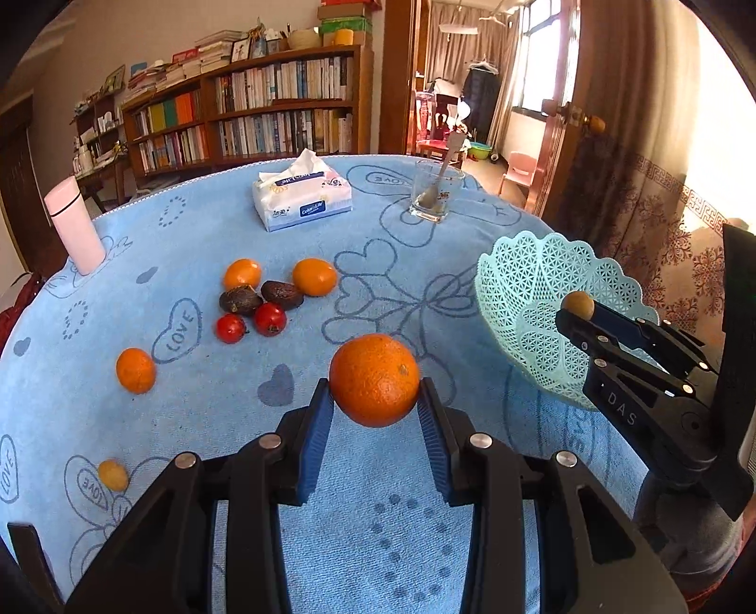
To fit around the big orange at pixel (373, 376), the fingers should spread 0.035 metres.
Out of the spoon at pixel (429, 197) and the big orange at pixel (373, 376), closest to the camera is the big orange.
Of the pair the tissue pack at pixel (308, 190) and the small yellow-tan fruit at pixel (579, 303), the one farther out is the tissue pack.
